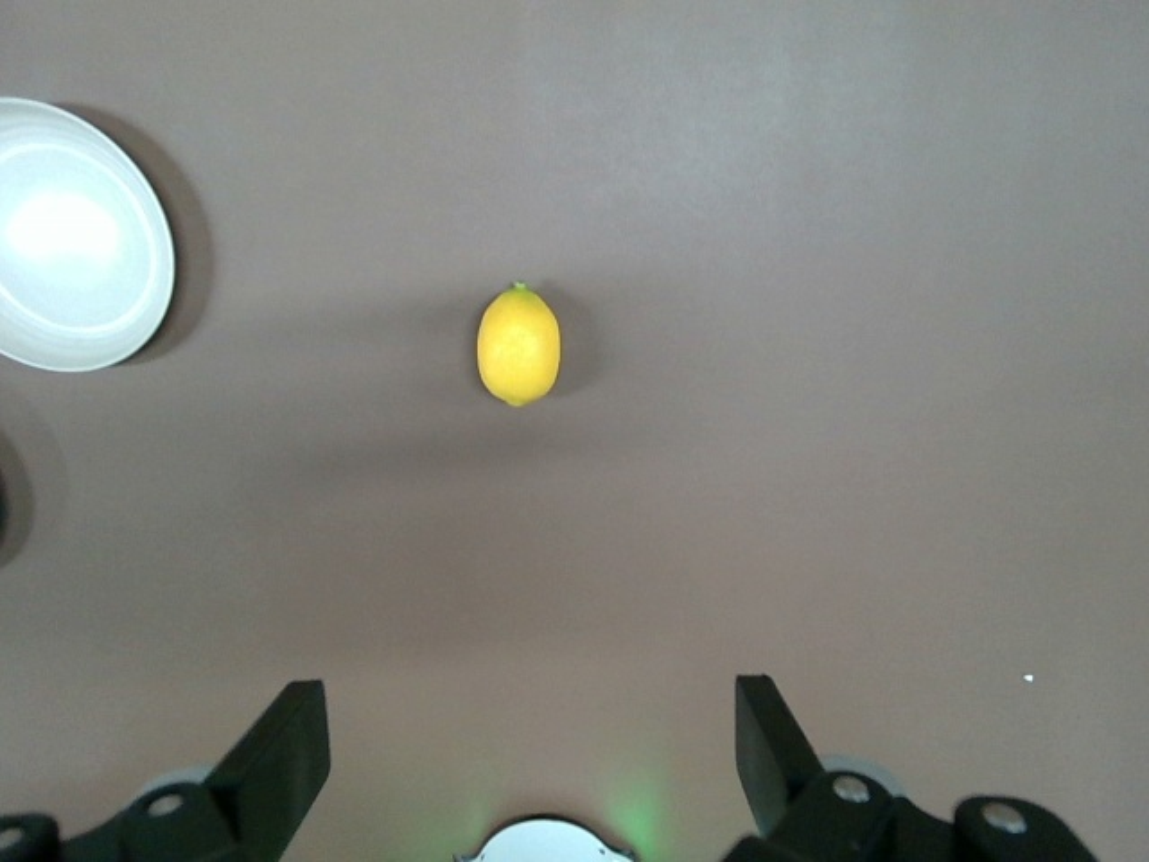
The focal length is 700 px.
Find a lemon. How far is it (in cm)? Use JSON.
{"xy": [521, 324], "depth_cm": 49.6}
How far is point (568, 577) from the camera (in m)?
0.614
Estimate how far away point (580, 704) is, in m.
0.651
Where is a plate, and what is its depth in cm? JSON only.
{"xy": [85, 234], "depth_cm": 53.2}
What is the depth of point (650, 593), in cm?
61.7
